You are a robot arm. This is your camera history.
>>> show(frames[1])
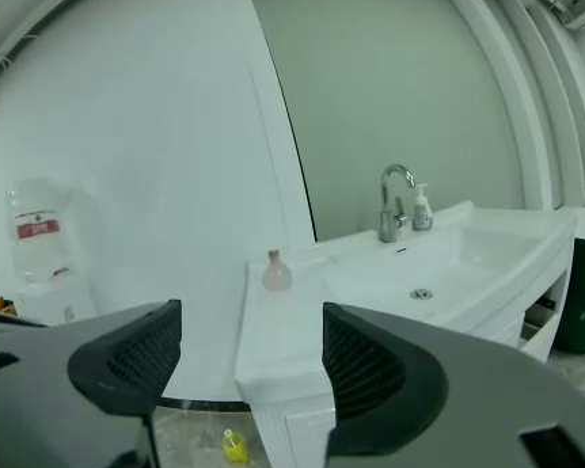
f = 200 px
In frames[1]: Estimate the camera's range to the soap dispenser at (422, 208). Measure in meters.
approx. 0.715 m

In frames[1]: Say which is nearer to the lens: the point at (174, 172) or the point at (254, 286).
the point at (254, 286)

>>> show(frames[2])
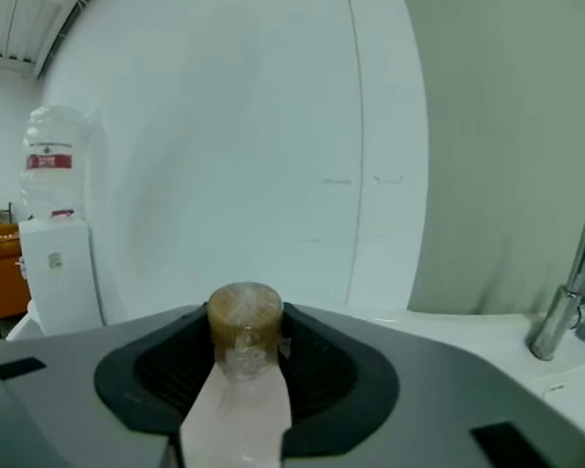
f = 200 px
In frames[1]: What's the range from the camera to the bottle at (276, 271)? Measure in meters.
approx. 0.562 m

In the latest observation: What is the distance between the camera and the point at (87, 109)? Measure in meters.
approx. 0.518 m

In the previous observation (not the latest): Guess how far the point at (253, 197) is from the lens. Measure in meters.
approx. 0.705 m

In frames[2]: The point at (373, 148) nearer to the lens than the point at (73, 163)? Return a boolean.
true

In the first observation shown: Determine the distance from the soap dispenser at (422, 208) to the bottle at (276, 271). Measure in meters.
approx. 0.572 m

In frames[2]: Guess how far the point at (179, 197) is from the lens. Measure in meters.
approx. 0.406 m

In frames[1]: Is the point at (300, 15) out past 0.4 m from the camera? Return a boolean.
true

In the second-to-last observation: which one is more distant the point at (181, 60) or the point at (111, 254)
the point at (111, 254)

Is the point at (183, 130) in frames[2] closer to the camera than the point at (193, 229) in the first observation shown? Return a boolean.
true

